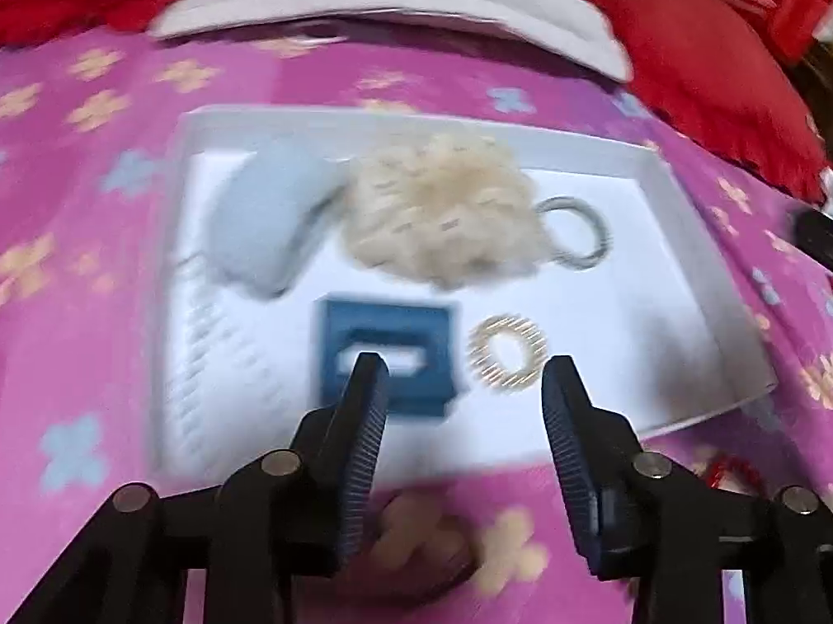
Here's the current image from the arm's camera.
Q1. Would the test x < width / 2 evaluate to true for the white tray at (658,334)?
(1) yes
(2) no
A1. 2

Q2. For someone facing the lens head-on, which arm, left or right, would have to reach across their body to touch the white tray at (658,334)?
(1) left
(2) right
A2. 2

